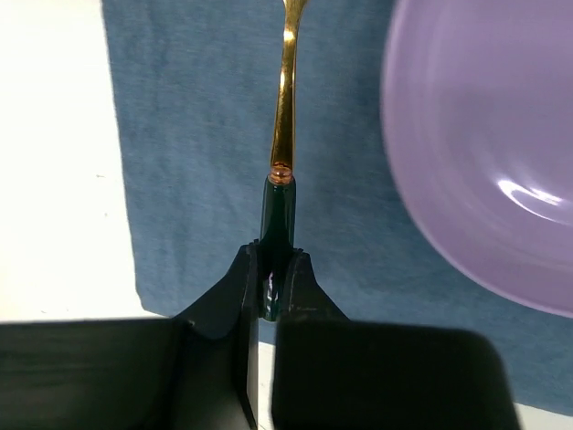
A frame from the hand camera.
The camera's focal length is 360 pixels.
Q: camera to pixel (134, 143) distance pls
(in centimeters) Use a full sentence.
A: Measured from the camera, pixel (134, 143) is 18.5 centimeters away.
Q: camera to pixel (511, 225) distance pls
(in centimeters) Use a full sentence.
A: Measured from the camera, pixel (511, 225) is 15.6 centimeters away.
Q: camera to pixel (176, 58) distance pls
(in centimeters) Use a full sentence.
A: Measured from the camera, pixel (176, 58) is 15.8 centimeters away.
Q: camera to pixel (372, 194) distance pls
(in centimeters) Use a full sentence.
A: Measured from the camera, pixel (372, 194) is 16.7 centimeters away.
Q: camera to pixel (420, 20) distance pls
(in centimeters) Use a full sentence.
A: Measured from the camera, pixel (420, 20) is 12.0 centimeters away.
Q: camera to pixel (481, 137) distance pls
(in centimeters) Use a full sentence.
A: Measured from the camera, pixel (481, 137) is 14.3 centimeters away.
